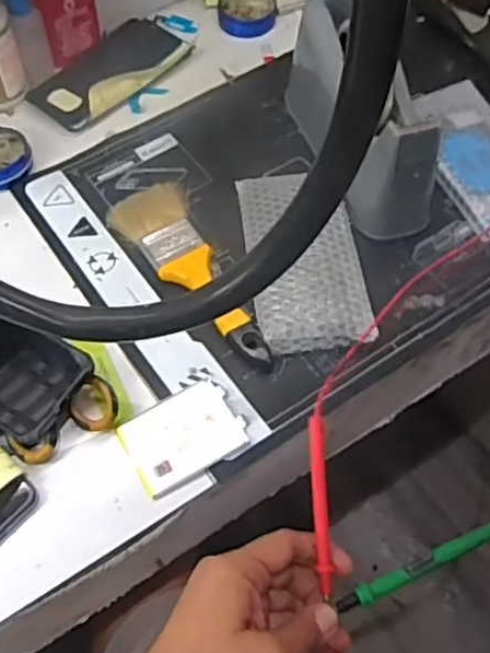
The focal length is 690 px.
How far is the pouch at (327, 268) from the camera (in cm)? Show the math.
Opposite edges: (290, 174), (320, 352)
True span ≈ 14.5 cm
Span in the image = sqrt((320 - 290)^2 + (352 - 174)^2) = 181 px
Distance = focal length * true span / span in the image = 690 * 14.5 / 181 = 55.3 cm
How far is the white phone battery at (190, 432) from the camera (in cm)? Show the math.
Opposite edges: (139, 479), (243, 420)
True span ≈ 8.6 cm
Span in the image = sqrt((243 - 139)^2 + (479 - 420)^2) = 120 px
Distance = focal length * true span / span in the image = 690 * 8.6 / 120 = 49.5 cm
